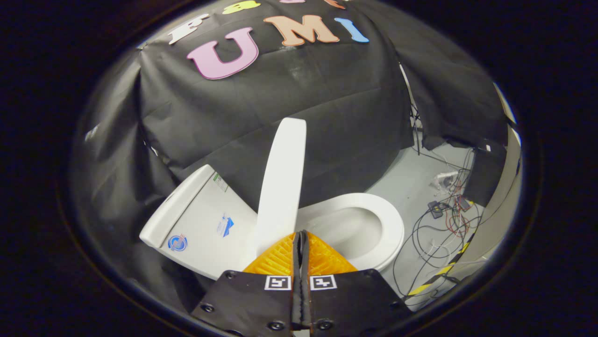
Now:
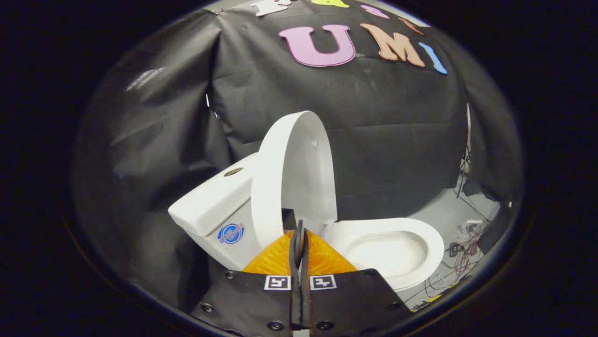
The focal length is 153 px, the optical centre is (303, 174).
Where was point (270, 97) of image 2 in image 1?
[192, 119]
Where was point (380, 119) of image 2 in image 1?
[298, 106]
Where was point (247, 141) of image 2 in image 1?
[186, 165]
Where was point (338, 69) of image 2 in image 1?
[245, 73]
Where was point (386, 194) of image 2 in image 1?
[335, 175]
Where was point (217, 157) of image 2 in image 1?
[165, 187]
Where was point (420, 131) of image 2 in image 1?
[347, 105]
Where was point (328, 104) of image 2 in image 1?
[242, 108]
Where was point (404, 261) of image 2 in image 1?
[367, 238]
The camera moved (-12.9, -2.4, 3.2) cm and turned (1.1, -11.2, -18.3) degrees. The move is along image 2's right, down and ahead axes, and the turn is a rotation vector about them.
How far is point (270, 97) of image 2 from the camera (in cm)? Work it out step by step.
Same point in image 1: (192, 119)
Lens distortion: too large to triangulate
Depth by eye ~ 52.1 cm
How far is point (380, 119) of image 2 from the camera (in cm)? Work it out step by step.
Same point in image 1: (298, 106)
Lens distortion: too large to triangulate
Depth by eye ~ 54.2 cm
